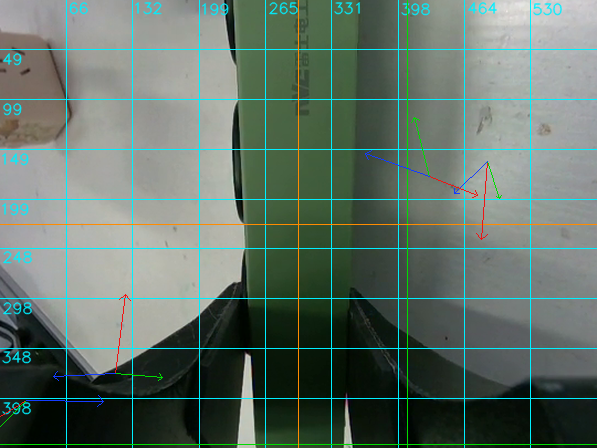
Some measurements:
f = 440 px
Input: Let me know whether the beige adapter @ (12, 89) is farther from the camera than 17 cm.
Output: Yes.
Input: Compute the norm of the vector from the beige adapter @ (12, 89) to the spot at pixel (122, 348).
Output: 19.6 cm.
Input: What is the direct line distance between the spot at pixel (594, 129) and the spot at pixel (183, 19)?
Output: 16.6 cm.
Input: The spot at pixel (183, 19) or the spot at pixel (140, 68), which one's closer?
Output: The spot at pixel (183, 19).
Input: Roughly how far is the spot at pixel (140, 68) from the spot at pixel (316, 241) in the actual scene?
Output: 16.4 cm.
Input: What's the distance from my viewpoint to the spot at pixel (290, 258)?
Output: 11.7 cm.
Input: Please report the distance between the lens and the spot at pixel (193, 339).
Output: 9.6 cm.
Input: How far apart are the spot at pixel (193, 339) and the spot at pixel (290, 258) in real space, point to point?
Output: 3.4 cm.
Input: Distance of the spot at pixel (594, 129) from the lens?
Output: 10.0 cm.
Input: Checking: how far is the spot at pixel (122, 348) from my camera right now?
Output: 33.4 cm.
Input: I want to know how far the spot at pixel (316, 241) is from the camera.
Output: 11.5 cm.
